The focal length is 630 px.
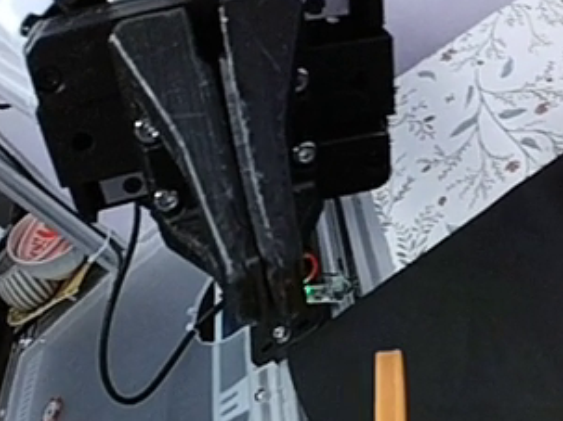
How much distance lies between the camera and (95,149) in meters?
0.176

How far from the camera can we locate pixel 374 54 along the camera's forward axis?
0.582 ft

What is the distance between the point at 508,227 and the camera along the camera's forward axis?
0.367 meters

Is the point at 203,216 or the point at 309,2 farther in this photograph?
the point at 309,2

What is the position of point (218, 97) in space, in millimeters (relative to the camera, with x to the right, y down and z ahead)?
(-14, -25, 139)

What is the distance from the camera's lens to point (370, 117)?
18.5cm

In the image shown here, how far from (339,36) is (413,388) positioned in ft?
0.770

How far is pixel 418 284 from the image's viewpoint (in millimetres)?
386

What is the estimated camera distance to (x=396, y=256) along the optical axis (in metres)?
0.439

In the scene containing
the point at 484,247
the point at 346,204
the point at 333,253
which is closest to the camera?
the point at 484,247

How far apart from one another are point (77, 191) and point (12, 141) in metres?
0.563

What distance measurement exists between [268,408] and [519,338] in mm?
188

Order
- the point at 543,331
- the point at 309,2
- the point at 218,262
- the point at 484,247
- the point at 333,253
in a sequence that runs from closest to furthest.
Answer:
the point at 218,262
the point at 309,2
the point at 543,331
the point at 484,247
the point at 333,253

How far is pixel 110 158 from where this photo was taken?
0.589ft

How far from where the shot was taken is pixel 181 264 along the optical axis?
656 millimetres

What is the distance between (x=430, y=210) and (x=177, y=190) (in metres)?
0.315

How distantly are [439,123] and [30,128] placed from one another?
44.7 centimetres

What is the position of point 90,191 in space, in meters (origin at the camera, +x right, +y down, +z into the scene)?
(-0.058, -0.006, 0.187)

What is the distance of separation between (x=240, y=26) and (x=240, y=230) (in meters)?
0.055

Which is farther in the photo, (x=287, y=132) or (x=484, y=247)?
(x=484, y=247)

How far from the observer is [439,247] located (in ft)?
1.285

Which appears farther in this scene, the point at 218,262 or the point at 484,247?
the point at 484,247

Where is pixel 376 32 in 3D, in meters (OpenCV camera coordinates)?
(0.026, -0.052, 0.177)
